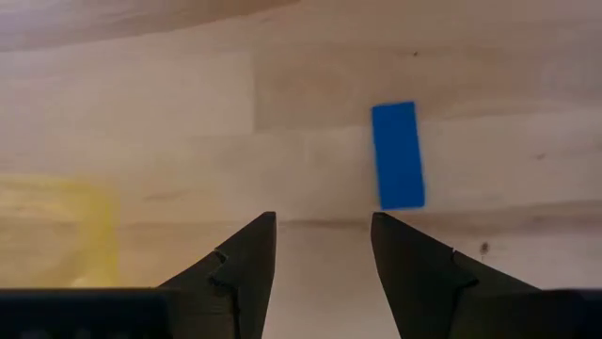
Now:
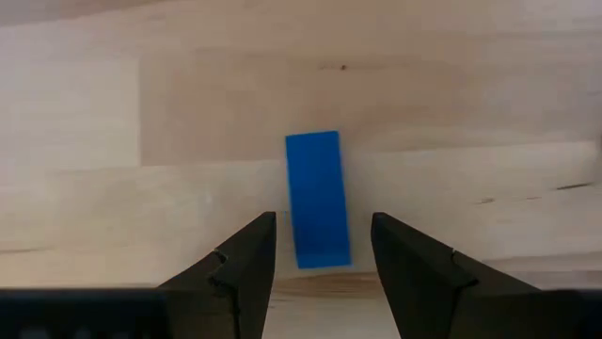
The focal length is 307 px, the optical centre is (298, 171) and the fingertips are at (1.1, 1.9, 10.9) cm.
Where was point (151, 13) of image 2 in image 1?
[265, 17]
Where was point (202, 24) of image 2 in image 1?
[303, 24]
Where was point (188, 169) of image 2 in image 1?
[291, 134]
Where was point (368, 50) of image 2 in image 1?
[437, 39]
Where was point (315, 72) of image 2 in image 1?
[394, 58]
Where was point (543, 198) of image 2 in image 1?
[584, 154]
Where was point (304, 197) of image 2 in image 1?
[386, 155]
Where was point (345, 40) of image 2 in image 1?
[418, 32]
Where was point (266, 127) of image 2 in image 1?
[354, 101]
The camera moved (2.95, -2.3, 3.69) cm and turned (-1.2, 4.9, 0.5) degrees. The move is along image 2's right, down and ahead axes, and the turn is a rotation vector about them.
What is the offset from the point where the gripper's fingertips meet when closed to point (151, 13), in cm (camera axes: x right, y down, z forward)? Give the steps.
Same point in image 1: (265, 17)
Lens distortion: small
Corrected for the turn = (265, 17) rotated by (1.2, -4.9, -0.5) degrees = (236, 7)
Shift in x = 236 − 151 = 85 px
Pixels from centre = 236 − 298 = -62 px
Depth = (focal length × move right − pixels from centre × move ahead) ÷ shift = (307 × 2.95 − (-62) × 3.69) ÷ 85 = (905.65 − (-228.78)) ÷ 85 = 1134.43 ÷ 85 = 13.3 cm
Right of the camera = (x − centre x) × depth ÷ focal length = (151 − 298) × 13.3 ÷ 307 = -6.4 cm
Down from the camera = (y − centre y) × depth ÷ focal length = (13 − 171) × 13.3 ÷ 307 = -6.8 cm
From the fingertips = (right, down, depth) − fingertips = (-6.4, -6.8, 13.3) − (1.1, 1.9, 10.9) = (-7.5, -8.7, 2.4) cm
If I closed now, would that point be between the fingertips? no
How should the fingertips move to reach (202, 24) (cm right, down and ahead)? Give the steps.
Same point in image 1: (303, 24)
Lens distortion: small
Corrected for the turn = (303, 24) rotated by (1.2, -4.9, -0.5) degrees = (275, 16)
Shift in x = 275 − 202 = 73 px
Pixels from centre = 275 − 298 = -23 px
Depth = (focal length × move right − pixels from centre × move ahead) ÷ shift = (307 × 2.95 − (-23) × 3.69) ÷ 73 = (905.65 − (-84.87)) ÷ 73 = 990.52 ÷ 73 = 13.6 cm
Right of the camera = (x − centre x) × depth ÷ focal length = (202 − 298) × 13.6 ÷ 307 = -4.3 cm
Down from the camera = (y − centre y) × depth ÷ focal length = (24 − 171) × 13.6 ÷ 307 = -6.5 cm
From the fingertips = (right, down, depth) − fingertips = (-4.3, -6.5, 13.6) − (1.1, 1.9, 10.9) = (-5.4, -8.4, 2.7) cm
If I closed now, would that point be between the fingertips? no
